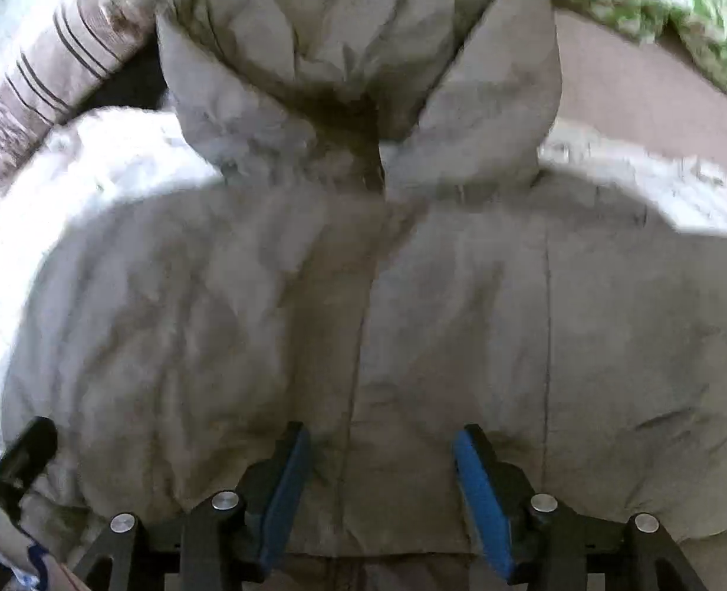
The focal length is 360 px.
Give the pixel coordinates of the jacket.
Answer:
(389,314)

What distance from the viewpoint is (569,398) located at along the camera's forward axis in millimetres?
122

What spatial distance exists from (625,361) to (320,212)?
0.162 metres

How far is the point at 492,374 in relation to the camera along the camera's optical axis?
132mm

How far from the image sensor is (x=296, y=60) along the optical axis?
21.8 cm

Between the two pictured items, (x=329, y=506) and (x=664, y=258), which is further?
(x=664, y=258)

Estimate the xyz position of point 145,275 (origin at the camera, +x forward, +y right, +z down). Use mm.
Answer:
(162, -112, -13)

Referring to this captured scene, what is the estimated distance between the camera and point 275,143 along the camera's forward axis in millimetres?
236

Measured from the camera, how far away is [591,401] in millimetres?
119

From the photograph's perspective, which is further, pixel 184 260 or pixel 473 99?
pixel 473 99

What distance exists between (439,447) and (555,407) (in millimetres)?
48

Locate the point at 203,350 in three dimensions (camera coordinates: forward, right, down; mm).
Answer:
(140, -67, 22)

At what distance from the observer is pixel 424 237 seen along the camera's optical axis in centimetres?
17.6

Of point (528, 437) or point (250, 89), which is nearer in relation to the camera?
point (528, 437)

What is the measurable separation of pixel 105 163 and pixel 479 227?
43.5 cm

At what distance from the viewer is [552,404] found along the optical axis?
121mm

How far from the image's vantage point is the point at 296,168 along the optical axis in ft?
0.790

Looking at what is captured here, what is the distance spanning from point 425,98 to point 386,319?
0.172 metres
